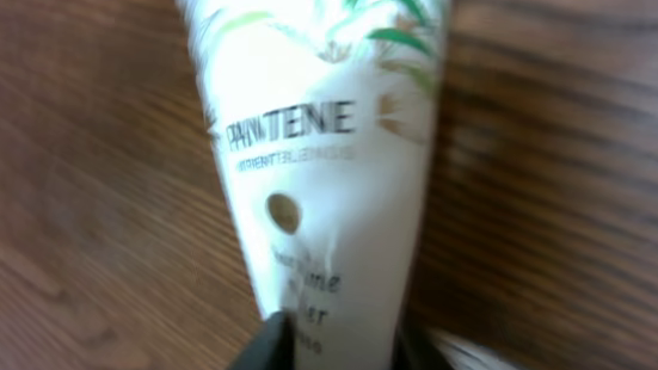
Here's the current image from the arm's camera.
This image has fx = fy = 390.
sensor-to-pixel [455, 91] distance	95 mm.
pixel [410, 141] depth	90 mm.
d(pixel [350, 335], pixel [632, 209])	66 mm.
closer to camera (pixel [44, 369] vs pixel [350, 335])	Pixel [350, 335].
pixel [632, 209] distance from lens	80 mm.
